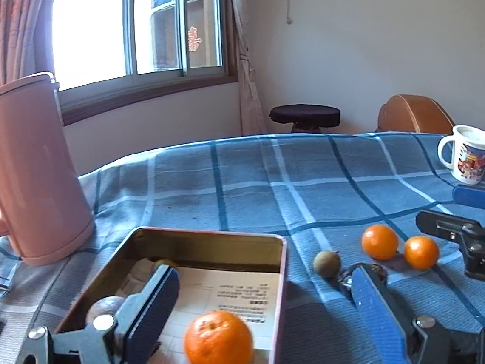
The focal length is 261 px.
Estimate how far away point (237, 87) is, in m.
2.258
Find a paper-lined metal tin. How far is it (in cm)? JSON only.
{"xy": [278, 317], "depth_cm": 14.3}
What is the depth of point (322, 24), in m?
1.990
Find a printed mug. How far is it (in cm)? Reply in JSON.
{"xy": [467, 155], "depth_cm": 37.7}
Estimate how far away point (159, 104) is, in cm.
137.6
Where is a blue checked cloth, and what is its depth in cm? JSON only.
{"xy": [271, 181], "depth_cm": 38.9}
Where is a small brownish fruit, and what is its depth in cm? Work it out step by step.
Position in the image: (326, 264)
Endpoints: (318, 275), (337, 252)
Apparent size = √((337 − 318)² + (275 − 252)²) = 30 px
True size ≈ 2.6 cm
Distance = focal length × true size ÷ apparent size = 261 × 2.6 ÷ 30 = 22.6 cm
